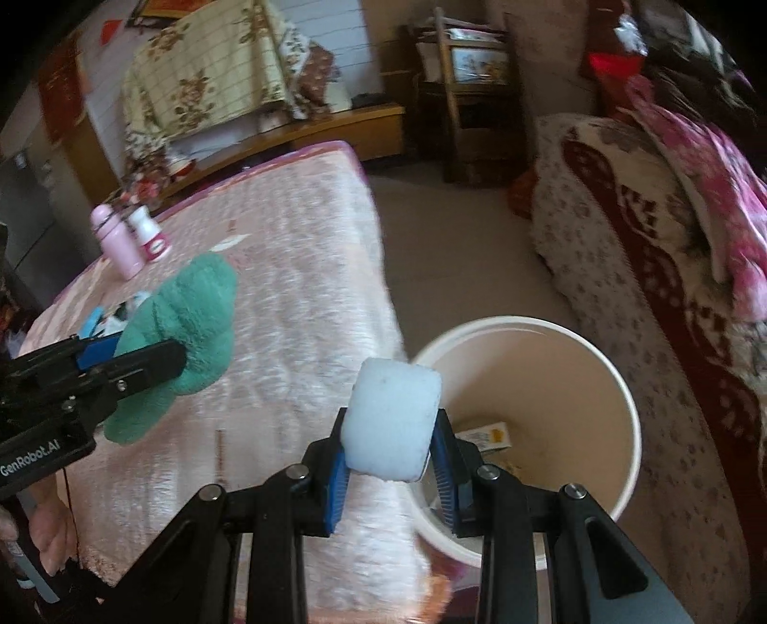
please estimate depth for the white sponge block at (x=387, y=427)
Around 8.5 cm.

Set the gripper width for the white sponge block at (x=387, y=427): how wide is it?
Just about 2.7 cm.

